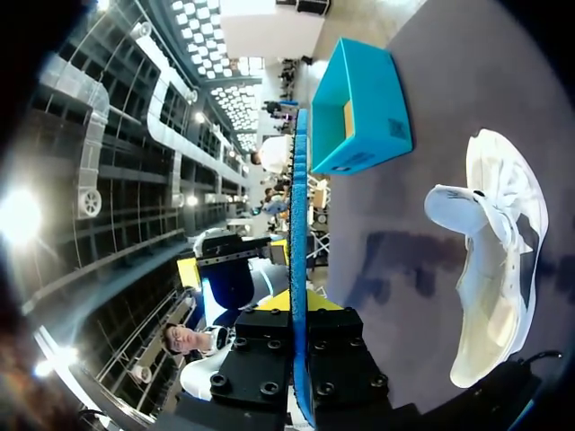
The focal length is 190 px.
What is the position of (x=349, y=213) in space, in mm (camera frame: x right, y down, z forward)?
(183, -28, 692)

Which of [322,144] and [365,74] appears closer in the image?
[365,74]

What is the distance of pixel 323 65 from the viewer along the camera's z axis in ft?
10.34

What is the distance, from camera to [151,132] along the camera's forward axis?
11.610 feet

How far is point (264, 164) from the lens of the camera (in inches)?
98.20

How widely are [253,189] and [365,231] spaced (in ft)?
24.45

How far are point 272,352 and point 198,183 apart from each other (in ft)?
26.10

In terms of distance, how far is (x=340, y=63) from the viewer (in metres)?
0.39

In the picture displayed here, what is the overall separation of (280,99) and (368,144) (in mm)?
7426

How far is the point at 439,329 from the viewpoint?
0.23 metres

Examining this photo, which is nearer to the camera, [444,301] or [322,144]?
[444,301]

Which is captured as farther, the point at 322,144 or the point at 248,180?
the point at 248,180

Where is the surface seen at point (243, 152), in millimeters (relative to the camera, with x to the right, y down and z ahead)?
(-2476, -3021, 7687)

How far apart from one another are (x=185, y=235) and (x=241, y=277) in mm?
7412

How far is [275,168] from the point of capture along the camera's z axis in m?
2.49

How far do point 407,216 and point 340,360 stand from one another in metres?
0.38

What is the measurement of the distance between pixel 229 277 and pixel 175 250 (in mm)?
6606

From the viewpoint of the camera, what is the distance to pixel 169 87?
3.78 meters

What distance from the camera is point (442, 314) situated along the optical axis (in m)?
0.23

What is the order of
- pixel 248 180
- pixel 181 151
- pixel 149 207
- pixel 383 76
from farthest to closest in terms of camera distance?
pixel 248 180 > pixel 181 151 > pixel 149 207 > pixel 383 76

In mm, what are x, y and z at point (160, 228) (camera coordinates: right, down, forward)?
(-4598, 254, 4985)

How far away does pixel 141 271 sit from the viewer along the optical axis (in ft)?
11.84

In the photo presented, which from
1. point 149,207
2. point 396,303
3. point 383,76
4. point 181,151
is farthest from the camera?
point 181,151
